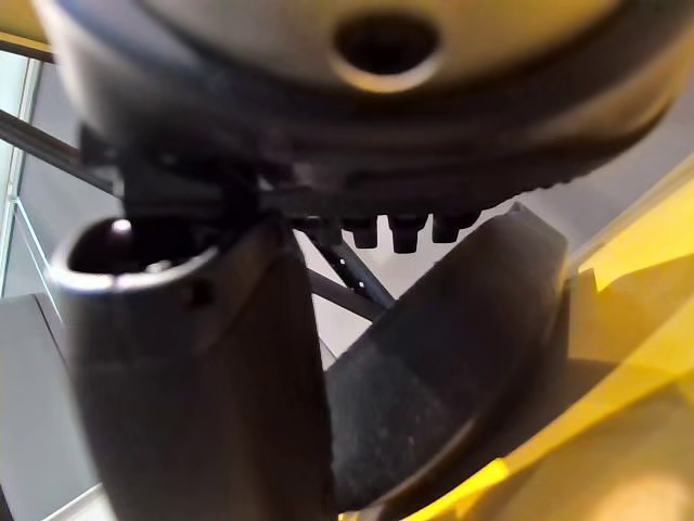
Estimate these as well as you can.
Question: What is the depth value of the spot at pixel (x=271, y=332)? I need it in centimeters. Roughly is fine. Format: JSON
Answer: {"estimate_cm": 6}

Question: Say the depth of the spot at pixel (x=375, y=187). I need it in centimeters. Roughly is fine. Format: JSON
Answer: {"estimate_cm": 6}

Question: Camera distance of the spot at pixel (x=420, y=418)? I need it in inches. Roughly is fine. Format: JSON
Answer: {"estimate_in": 3}

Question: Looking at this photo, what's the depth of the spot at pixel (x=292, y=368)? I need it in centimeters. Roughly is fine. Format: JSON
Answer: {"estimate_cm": 7}

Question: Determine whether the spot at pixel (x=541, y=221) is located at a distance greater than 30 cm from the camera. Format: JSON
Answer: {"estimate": false}

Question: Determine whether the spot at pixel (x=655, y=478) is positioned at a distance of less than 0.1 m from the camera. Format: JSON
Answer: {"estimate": true}

